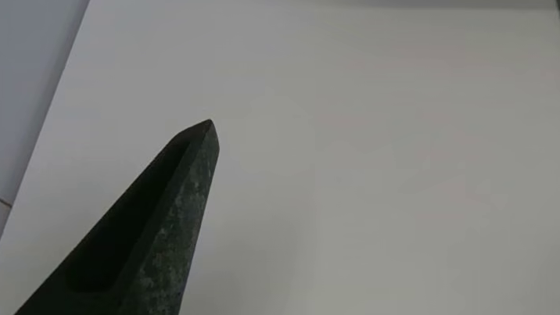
Question: Estimate the camera's range to the surface at (13, 19). Report lengths in centimetres. Digits only.
Answer: 39.7

Question: Give me the range from the camera to the surface at (179, 15). Report lengths in centimetres. Digits only.
Answer: 45.5

Question: Depth reading at the surface at (511, 245) in centimetres? Digits only.
Answer: 31.7

Question: In terms of distance from the camera, does the surface at (101, 95) exceed the surface at (429, 170)?
Answer: Yep.

